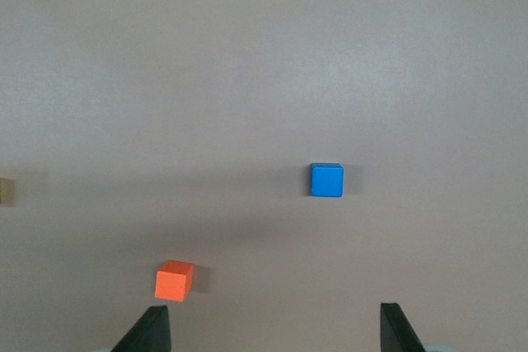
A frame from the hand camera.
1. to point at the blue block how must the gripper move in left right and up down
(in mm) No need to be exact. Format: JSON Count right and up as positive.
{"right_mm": 59, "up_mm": 18}
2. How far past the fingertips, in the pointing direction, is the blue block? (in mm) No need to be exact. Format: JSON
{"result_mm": 414}
